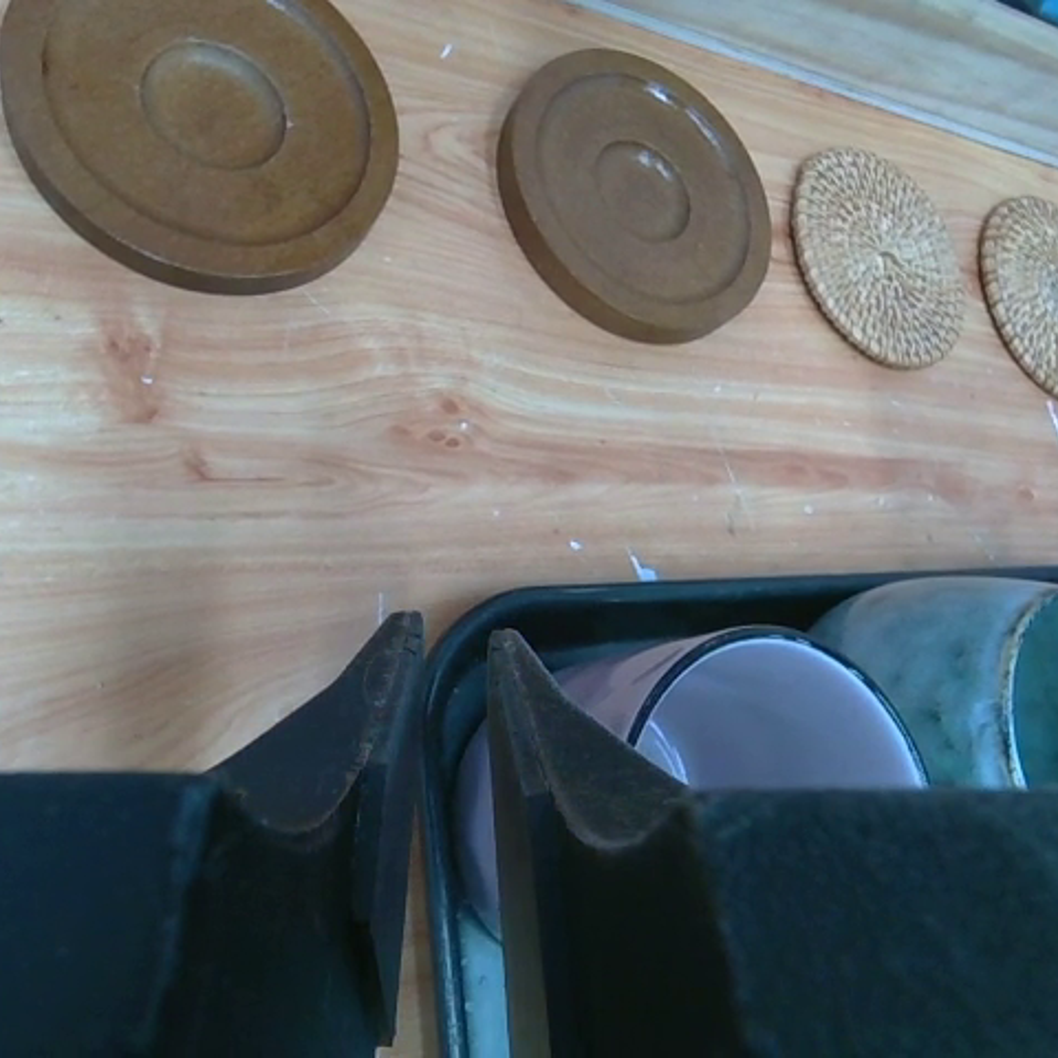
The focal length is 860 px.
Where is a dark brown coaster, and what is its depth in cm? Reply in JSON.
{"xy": [210, 137], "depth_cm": 24.2}
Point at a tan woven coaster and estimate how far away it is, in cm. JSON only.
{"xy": [876, 258], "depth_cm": 35.3}
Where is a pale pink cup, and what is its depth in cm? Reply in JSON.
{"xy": [739, 706], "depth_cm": 21.2}
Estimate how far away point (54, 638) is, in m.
0.205
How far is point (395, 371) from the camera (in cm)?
25.8
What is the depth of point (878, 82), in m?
0.372
